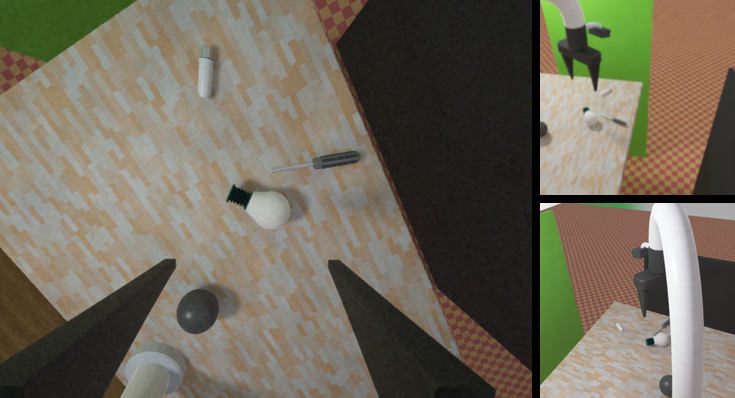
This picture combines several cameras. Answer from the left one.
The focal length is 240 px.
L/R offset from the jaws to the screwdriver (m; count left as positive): -0.084
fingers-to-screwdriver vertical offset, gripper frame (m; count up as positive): +0.057
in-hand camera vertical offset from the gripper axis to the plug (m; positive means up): +0.156
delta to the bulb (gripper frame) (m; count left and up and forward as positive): (-0.005, +0.008, +0.121)
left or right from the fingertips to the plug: left
